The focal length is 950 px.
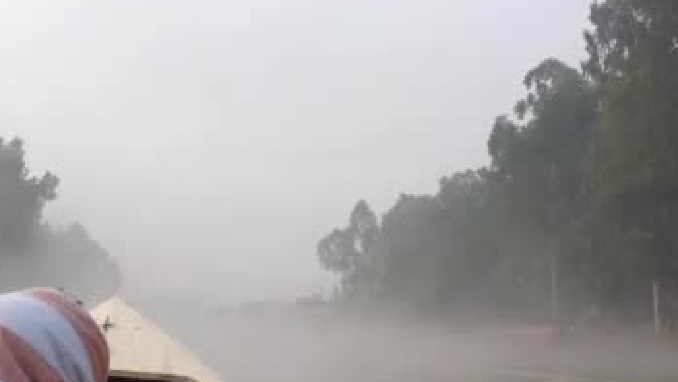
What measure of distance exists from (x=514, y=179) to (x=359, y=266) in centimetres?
4741

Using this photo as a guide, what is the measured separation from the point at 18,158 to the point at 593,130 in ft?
98.7

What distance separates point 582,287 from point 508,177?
4.63m

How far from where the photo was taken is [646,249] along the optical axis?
24.8m

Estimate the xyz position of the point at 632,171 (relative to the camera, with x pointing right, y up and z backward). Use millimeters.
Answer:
(7204, 483, -23077)

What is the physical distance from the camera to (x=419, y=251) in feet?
179

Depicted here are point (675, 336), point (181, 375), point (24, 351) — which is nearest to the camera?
point (24, 351)

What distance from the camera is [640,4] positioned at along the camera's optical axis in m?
21.2

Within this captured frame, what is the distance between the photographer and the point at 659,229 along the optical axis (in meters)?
24.7

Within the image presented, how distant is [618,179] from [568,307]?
14.2 metres

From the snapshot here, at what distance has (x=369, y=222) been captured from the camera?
258 feet

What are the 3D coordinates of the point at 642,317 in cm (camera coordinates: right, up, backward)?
(1033, -428, -3176)

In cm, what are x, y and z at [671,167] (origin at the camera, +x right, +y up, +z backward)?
(763, 54, -2154)

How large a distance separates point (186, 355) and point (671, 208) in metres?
20.8

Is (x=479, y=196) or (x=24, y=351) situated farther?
(x=479, y=196)

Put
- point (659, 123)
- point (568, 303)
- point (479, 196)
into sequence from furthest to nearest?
1. point (479, 196)
2. point (568, 303)
3. point (659, 123)

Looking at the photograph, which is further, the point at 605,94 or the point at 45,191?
the point at 45,191

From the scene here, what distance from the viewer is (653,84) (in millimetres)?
21158

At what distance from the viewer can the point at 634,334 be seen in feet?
96.8

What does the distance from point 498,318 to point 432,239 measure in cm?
821

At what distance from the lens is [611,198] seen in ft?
81.2

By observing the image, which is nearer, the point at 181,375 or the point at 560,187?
the point at 181,375

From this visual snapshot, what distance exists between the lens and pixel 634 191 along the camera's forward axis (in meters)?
23.5
